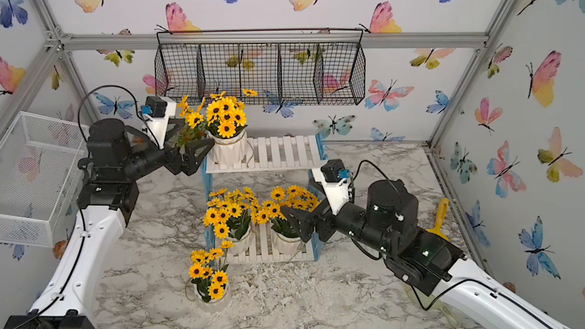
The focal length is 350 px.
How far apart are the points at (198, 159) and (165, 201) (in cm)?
43.6
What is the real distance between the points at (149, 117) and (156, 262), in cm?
48.7
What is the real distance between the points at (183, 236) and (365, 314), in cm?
53.0
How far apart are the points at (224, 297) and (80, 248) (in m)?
0.425
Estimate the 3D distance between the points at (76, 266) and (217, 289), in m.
0.374
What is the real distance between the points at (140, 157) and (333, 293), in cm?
59.5
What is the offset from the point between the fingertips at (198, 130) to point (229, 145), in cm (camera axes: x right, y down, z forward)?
6.3, 2.9, 2.3
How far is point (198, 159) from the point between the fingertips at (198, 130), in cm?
7.5
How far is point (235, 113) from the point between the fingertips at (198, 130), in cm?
9.4
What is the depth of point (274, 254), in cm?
94.9
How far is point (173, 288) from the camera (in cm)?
90.4
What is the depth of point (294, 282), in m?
0.915
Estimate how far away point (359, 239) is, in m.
0.598
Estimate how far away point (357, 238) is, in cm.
59.9
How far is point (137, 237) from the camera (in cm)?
99.8
